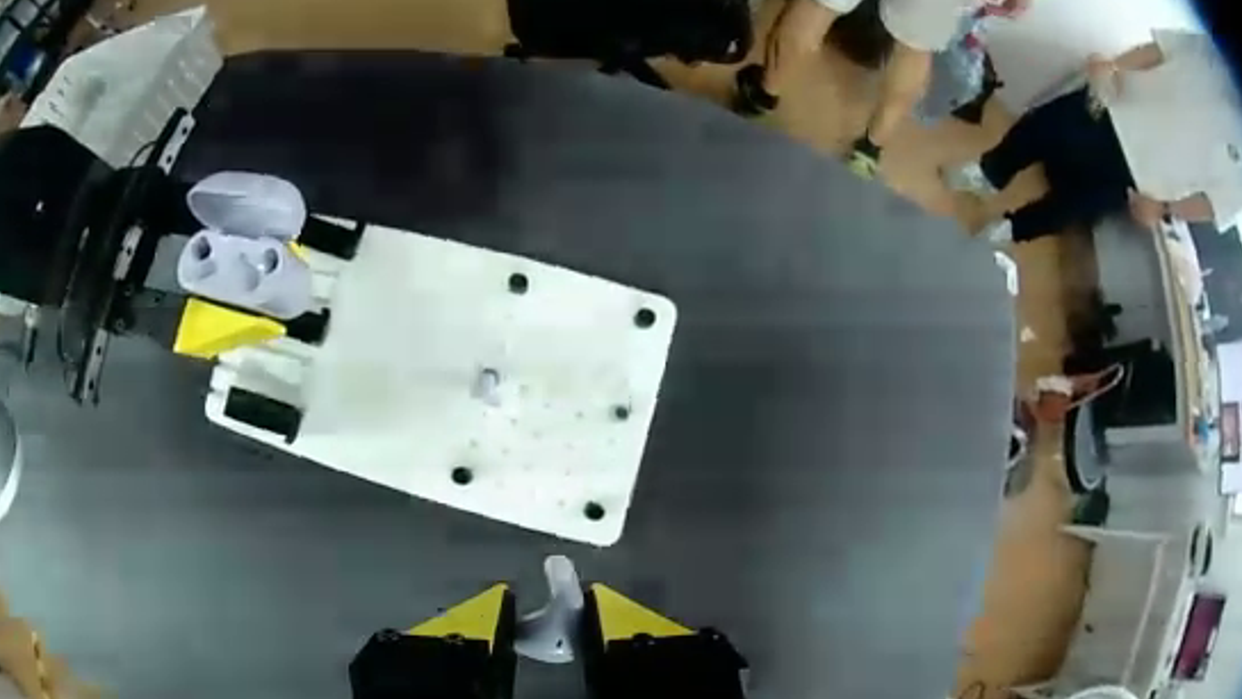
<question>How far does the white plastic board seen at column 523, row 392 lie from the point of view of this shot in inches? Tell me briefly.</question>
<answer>Maybe 11.4 inches.</answer>
